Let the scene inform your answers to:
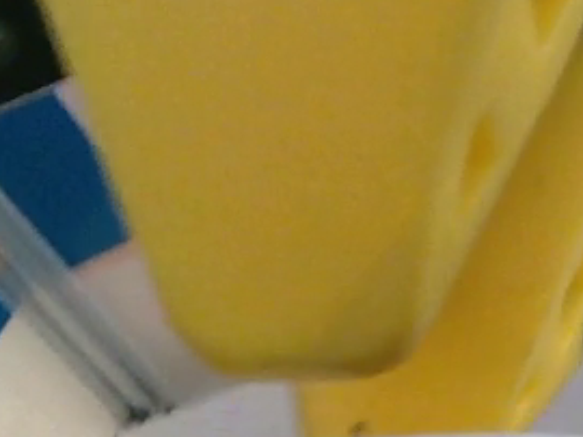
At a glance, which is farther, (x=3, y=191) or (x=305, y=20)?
(x=3, y=191)

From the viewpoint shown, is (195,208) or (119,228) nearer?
(195,208)

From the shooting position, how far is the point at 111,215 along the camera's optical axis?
754mm

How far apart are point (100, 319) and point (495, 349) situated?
2.474 feet

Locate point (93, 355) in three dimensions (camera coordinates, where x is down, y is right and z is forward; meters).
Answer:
(0.121, -0.171, 0.803)

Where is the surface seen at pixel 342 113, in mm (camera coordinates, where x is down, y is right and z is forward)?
(-6, 3, 48)

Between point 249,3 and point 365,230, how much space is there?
1.4 cm

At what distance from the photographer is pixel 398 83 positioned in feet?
0.152

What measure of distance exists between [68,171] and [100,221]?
0.051 meters

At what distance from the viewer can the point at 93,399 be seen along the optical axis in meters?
0.816

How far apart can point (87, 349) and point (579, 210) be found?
75.3 cm

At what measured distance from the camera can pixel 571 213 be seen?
0.276 feet

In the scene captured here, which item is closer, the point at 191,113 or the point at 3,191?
the point at 191,113

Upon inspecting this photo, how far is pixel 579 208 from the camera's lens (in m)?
0.084

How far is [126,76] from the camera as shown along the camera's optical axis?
52 mm

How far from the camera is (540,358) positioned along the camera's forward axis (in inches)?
3.22

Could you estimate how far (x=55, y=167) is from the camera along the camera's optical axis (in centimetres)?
73.9

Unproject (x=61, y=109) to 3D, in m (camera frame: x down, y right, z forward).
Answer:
(-0.087, -0.178, 0.710)

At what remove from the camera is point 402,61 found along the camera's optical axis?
0.046 meters
